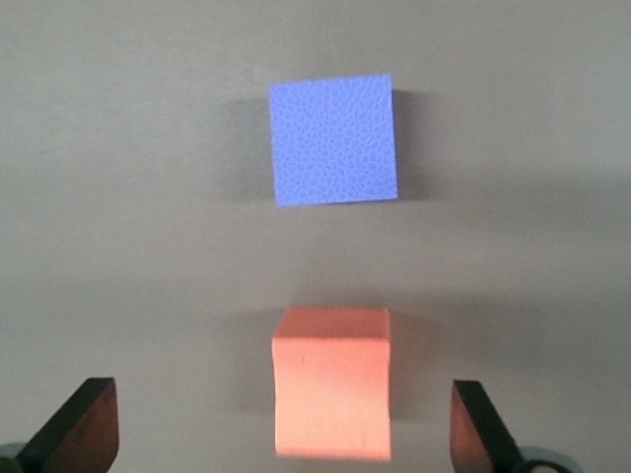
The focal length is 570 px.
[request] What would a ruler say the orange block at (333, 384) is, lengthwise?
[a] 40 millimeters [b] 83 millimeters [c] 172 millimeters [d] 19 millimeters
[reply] [b]
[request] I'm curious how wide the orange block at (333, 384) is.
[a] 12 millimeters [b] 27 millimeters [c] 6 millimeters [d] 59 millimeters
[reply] [d]
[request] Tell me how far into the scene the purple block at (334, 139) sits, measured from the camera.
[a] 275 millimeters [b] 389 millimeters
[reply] [a]
